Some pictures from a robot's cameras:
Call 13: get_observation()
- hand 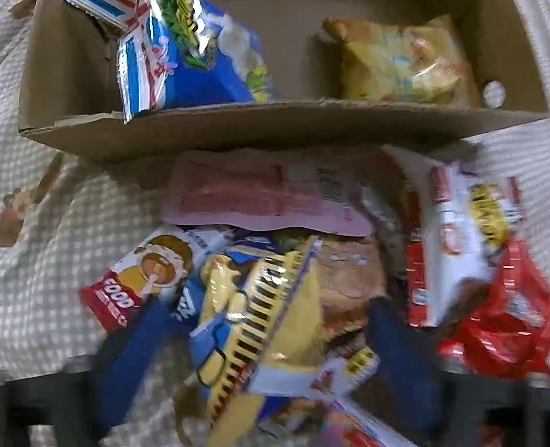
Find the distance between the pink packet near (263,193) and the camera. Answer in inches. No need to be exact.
7

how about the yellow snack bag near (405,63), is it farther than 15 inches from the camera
no

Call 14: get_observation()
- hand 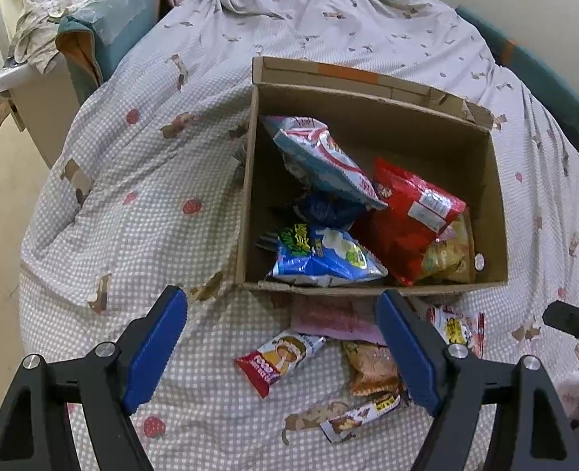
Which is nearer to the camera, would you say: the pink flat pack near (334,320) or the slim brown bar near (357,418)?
slim brown bar

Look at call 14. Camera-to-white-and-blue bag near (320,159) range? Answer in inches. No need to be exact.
9

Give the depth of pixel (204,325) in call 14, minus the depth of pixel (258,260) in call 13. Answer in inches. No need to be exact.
6

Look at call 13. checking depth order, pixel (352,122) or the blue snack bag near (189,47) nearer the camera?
blue snack bag near (189,47)

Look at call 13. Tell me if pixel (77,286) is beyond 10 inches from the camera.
no

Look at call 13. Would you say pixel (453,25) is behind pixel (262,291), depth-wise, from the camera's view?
yes

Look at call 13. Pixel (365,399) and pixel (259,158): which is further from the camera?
pixel (259,158)

